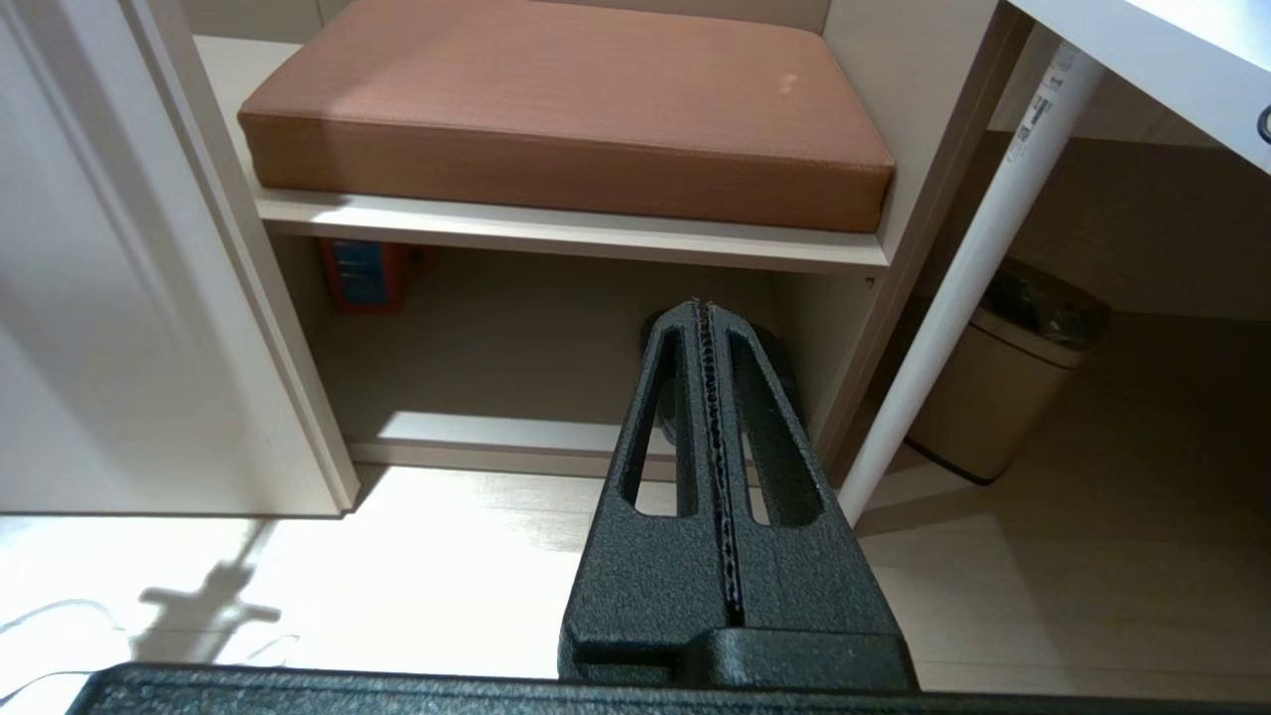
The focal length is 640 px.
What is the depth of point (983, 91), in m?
0.550
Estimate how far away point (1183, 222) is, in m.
1.245
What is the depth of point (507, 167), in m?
0.671
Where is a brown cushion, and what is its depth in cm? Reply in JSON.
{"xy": [566, 110], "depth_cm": 68.0}
